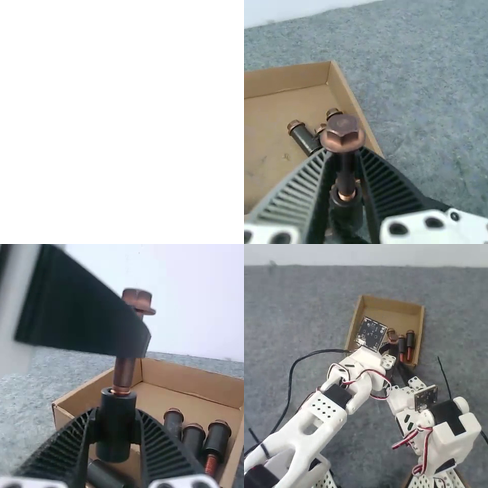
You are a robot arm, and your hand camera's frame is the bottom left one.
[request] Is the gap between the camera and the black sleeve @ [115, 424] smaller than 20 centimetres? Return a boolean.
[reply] True
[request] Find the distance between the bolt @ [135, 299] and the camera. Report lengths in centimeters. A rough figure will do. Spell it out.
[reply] Ten centimetres
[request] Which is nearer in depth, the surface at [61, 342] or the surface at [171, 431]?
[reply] The surface at [61, 342]
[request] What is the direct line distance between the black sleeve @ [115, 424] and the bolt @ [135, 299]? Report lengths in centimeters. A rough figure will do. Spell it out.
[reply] Six centimetres
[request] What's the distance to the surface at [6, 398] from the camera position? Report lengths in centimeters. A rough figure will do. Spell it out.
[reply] Thirty-one centimetres
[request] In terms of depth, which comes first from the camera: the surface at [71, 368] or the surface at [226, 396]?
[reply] The surface at [226, 396]
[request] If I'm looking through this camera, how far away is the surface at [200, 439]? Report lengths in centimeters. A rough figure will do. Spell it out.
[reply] Twenty-one centimetres
